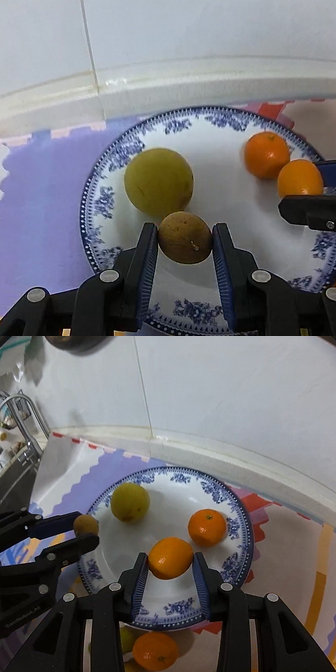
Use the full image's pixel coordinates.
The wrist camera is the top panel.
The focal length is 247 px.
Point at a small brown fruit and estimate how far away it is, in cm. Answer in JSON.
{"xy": [185, 236], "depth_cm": 11.3}
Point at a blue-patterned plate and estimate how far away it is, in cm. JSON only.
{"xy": [122, 144], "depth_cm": 22.2}
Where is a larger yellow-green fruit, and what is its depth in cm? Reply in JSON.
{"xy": [158, 182], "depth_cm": 15.8}
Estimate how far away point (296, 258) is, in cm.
15.8
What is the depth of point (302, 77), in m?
0.26
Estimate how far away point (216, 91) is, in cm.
25.6
